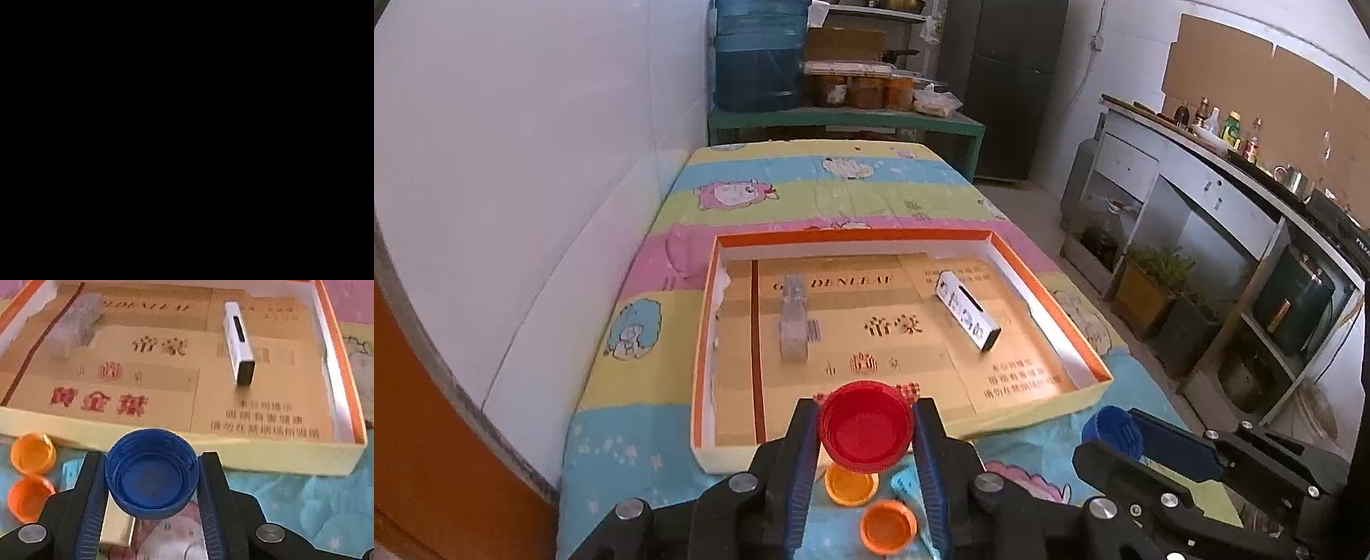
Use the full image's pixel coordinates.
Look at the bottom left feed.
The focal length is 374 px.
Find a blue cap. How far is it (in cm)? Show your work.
Position in the image: (151, 473)
Edges: (146, 428), (159, 519)
Apparent span = √((159 - 146)² + (519 - 428)²) = 92 px
Real span ≈ 3.0 cm
Distance = focal length × real span / apparent span = 374 × 3.0 / 92 = 12.2 cm
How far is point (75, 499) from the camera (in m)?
0.090
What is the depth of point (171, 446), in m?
0.121
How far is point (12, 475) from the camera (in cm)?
22.9
